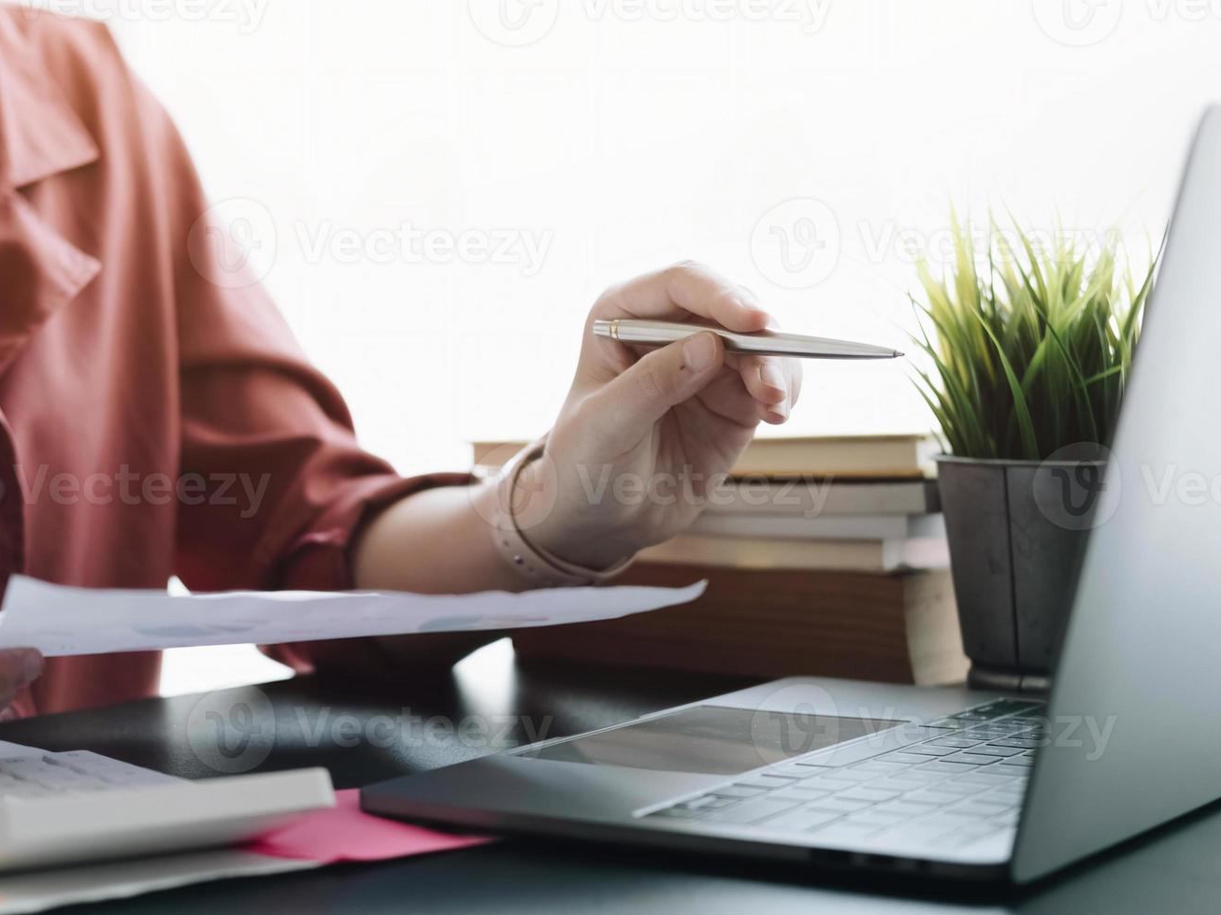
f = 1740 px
The white calculator is at a depth of 50 centimeters.
For the laptop keyboard versus the silver pen, closer to the camera is the laptop keyboard.
The paper document on desk at <277, 615> is at a depth of 58 centimeters.
From the viewpoint of this photo, the pink sticky note is 57 centimeters away.
In this image, the depth of pixel <826, 621> is roughly 99 centimeters.
